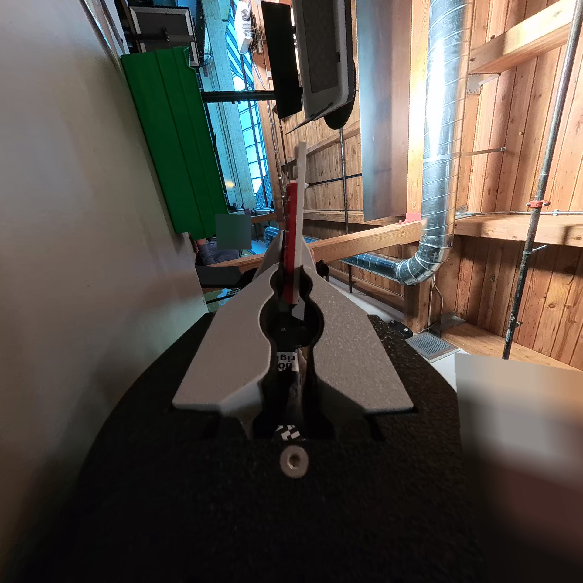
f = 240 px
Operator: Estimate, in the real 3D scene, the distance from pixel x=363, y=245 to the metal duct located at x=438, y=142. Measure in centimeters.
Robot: Roughly 92.6 cm.
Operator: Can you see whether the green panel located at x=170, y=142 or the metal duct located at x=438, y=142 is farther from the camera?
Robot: The metal duct.
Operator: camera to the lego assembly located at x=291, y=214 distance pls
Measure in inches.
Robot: Roughly 4.8 in.
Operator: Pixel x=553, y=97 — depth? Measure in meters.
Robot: Roughly 1.777 m.
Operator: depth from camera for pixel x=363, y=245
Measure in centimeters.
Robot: Roughly 227.6 cm.
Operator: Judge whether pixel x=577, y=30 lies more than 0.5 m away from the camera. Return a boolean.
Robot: True
